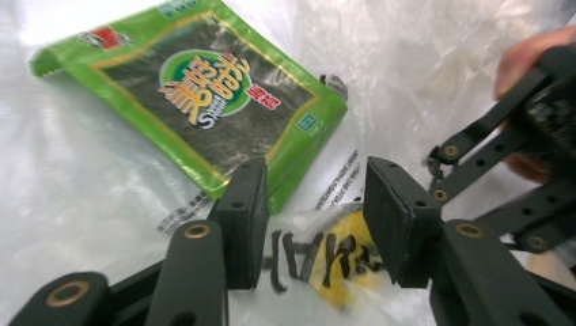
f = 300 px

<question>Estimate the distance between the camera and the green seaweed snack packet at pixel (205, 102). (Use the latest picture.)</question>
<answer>Roughly 164 millimeters.</answer>
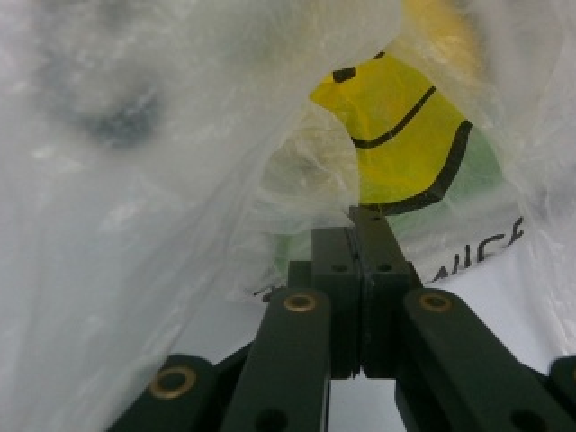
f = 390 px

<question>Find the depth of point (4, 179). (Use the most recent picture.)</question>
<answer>Roughly 109 millimeters.</answer>
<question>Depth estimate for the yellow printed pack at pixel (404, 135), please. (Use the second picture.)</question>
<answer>Roughly 158 millimeters.</answer>
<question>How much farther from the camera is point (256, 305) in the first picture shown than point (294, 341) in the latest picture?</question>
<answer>74 millimeters.</answer>
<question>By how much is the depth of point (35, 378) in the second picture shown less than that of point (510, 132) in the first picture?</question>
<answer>37 millimeters.</answer>
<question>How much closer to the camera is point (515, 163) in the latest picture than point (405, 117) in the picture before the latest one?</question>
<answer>56 millimeters.</answer>
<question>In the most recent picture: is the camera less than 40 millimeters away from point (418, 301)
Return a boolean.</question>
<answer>False</answer>
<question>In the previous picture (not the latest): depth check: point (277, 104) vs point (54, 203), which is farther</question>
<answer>Point (277, 104).</answer>
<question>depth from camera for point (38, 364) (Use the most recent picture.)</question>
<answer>Roughly 100 millimeters.</answer>
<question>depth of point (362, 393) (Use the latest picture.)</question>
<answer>Roughly 113 millimeters.</answer>
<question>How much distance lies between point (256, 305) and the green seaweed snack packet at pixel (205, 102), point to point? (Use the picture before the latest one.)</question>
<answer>Roughly 108 millimeters.</answer>
